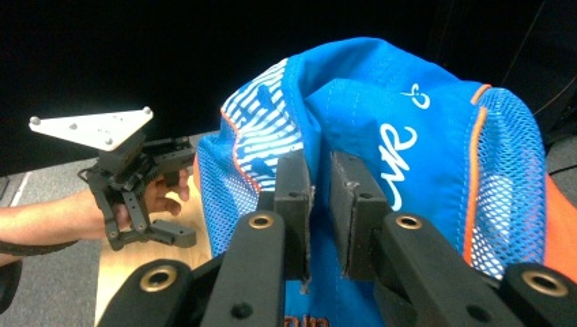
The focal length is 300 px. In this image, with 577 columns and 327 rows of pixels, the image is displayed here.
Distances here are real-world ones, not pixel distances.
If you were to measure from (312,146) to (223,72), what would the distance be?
1.11 metres

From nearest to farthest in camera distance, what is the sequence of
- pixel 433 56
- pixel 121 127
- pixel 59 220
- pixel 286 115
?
pixel 286 115
pixel 121 127
pixel 59 220
pixel 433 56

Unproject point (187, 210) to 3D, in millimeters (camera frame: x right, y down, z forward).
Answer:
(-148, 69, 433)

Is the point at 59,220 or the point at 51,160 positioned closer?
the point at 59,220

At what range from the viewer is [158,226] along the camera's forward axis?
26.8 cm

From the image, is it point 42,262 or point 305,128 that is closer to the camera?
point 305,128

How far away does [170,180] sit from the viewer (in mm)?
348

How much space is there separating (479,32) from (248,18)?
0.94 meters

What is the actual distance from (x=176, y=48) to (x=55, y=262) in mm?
1043

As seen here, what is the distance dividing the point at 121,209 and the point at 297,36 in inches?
41.13

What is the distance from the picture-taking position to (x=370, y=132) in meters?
0.13

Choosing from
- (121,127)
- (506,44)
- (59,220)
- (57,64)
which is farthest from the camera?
(506,44)

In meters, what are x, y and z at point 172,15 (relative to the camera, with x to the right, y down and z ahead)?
(-0.377, -0.479, 0.956)

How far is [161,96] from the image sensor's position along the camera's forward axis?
1.12 m

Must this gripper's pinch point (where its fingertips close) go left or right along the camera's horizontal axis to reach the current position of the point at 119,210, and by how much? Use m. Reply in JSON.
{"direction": "left", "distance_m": 0.168}

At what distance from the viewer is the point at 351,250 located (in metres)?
0.09

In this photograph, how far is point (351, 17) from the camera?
117.5cm

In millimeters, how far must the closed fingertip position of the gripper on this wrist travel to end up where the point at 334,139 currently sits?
32

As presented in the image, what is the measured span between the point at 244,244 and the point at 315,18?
3.977ft

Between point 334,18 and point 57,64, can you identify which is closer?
point 57,64

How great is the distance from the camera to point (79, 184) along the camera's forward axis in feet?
4.68

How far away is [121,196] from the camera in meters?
0.29

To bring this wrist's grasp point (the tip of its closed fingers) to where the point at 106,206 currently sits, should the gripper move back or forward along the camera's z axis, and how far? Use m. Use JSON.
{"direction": "forward", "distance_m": 0.152}

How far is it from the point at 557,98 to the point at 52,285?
212.8cm

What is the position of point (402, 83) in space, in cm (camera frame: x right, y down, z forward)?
(6.5, -4.5, 16.8)

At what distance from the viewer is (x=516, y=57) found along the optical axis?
1.15 metres

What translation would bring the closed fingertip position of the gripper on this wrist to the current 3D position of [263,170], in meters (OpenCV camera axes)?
(-0.020, -0.003, 0.020)
